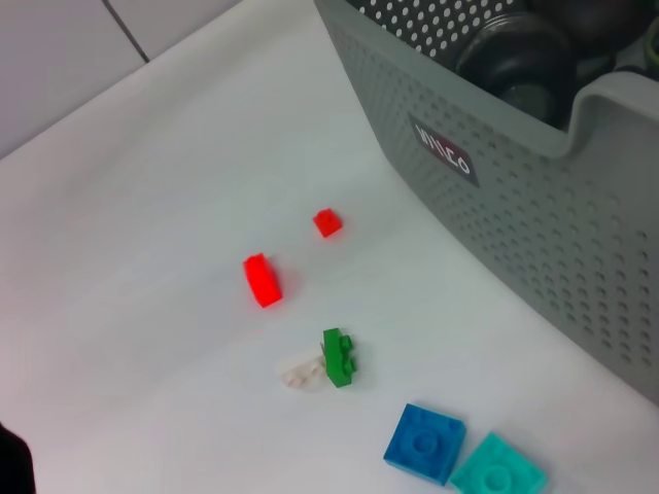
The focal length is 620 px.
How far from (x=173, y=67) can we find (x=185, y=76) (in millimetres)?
38

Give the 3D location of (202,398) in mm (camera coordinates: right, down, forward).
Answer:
(-84, 94, 396)

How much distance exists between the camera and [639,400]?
11.45 inches

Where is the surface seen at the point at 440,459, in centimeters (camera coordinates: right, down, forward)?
(5.0, 10.0, 30.1)

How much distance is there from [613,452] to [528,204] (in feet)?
0.401

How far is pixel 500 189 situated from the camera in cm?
26.6

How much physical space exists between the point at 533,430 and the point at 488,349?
51 mm

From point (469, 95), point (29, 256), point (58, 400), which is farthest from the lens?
point (29, 256)

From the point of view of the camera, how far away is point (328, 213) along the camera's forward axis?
0.437m

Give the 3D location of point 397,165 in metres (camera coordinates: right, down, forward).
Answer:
(0.042, -0.058, 0.419)

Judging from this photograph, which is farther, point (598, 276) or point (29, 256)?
point (29, 256)

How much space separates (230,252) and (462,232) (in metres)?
0.189

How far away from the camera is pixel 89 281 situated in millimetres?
522

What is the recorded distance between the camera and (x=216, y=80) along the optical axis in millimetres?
651

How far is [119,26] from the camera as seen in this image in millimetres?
706

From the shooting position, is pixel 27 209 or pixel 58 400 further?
pixel 27 209

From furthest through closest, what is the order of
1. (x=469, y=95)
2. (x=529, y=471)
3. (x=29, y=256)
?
(x=29, y=256) → (x=529, y=471) → (x=469, y=95)

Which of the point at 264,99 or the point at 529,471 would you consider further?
the point at 264,99

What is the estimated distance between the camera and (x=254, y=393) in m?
0.382

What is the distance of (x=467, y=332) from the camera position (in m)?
0.349

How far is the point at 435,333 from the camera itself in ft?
1.171

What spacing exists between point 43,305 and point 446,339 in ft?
1.157

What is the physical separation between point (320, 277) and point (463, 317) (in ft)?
0.350
